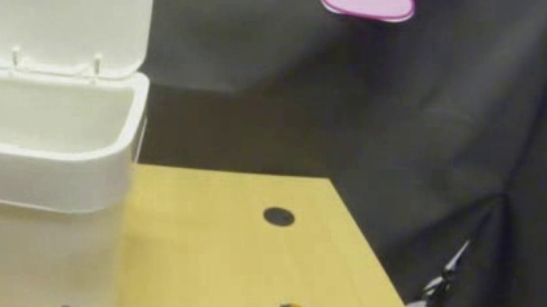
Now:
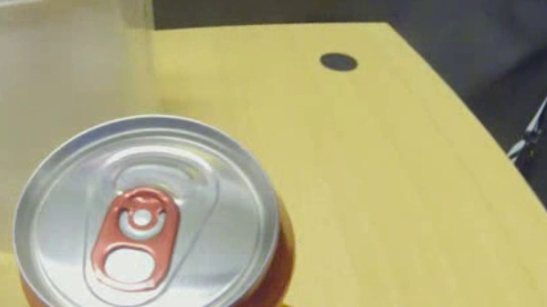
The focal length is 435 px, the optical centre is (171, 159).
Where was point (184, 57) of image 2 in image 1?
[151, 195]
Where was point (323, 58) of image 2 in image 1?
[267, 212]
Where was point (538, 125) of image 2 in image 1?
[459, 267]
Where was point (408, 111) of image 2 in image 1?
[328, 269]
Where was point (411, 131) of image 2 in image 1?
[326, 287]
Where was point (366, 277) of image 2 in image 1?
out of view
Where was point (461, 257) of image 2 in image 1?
out of view
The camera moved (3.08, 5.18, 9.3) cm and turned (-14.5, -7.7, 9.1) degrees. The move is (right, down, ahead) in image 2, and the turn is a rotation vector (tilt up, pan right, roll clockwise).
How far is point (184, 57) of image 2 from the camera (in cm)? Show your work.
Match in image 1: (151, 195)
Lens distortion: too large to triangulate
Depth ≈ 57.8 cm
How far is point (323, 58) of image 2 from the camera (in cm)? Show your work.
Match in image 1: (267, 212)
Lens distortion: too large to triangulate
Depth ≈ 54.5 cm
